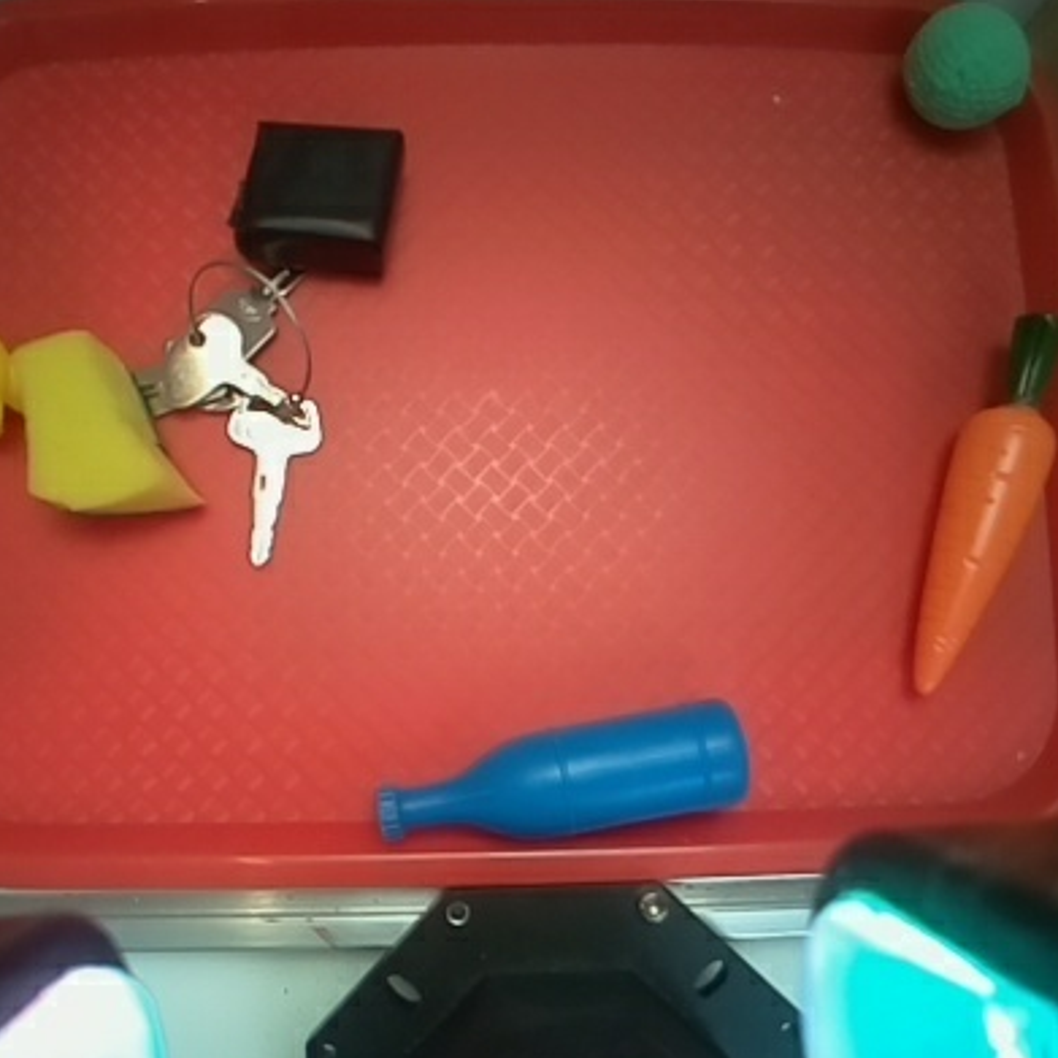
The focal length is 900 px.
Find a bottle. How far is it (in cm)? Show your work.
Position in the image: (575, 777)
Opposite edges: (380, 814), (748, 750)
Size in pixels = √((748 − 380)² + (814 − 750)²) = 374 px
Physical size ≈ 11.6 cm
Depth = focal length × physical size / size in pixels = 900 × 11.6 / 374 = 27.9 cm
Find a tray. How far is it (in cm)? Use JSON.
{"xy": [480, 845], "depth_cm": 28.8}
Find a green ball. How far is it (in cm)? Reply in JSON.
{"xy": [964, 66], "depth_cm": 28.8}
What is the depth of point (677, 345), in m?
0.313
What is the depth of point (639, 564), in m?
0.307
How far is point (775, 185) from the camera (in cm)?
31.7
